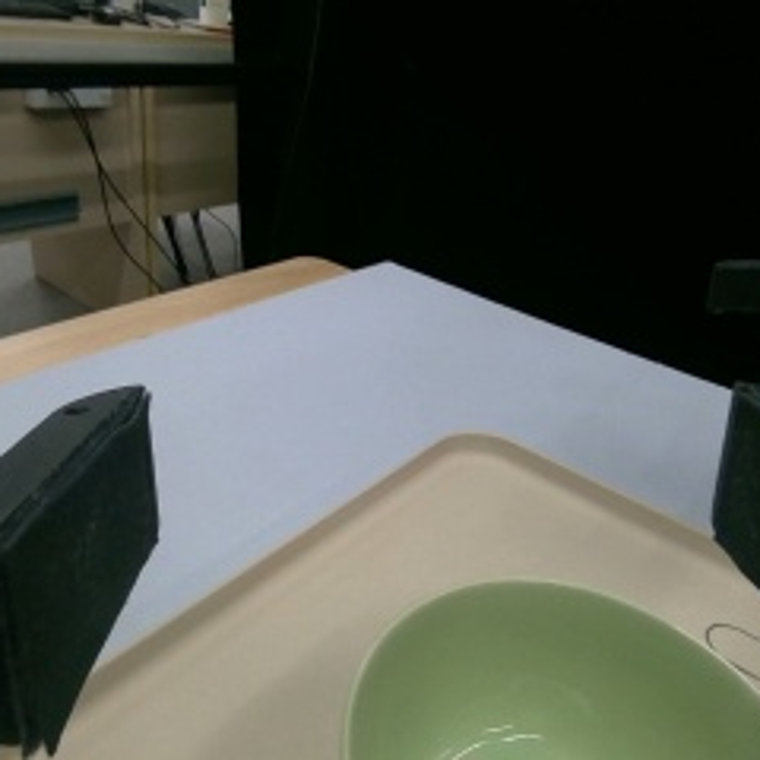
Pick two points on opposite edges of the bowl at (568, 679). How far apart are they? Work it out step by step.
True size ~ 10.5 cm
Opposite edges: (365, 671), (736, 671)
Apparent size = 736 - 365 = 371 px
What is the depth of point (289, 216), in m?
1.290
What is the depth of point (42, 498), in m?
0.068
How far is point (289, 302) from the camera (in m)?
0.558
